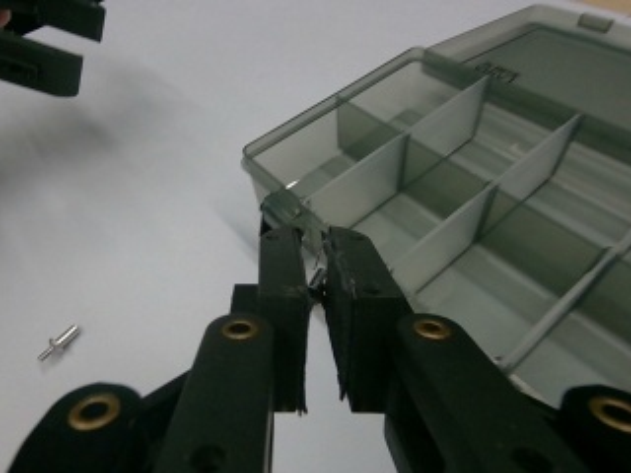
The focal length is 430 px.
Operator: How far is the point at (476, 270) from me, looking through this camera?
(A) 21 centimetres
(B) 10 centimetres
Robot: A
Operator: What's the range from the camera to the point at (225, 355)?
(A) 41 centimetres
(B) 12 centimetres
(C) 22 centimetres
(D) 6 centimetres
Robot: D
Operator: What's the distance to the point at (117, 438) from the camera position?
(A) 9 centimetres
(B) 5 centimetres
Robot: B
Operator: Please compute the straight-line distance between the point at (594, 296) and the point at (225, 355).
(A) 34 centimetres
(B) 128 centimetres
(C) 66 centimetres
(D) 17 centimetres
Robot: D
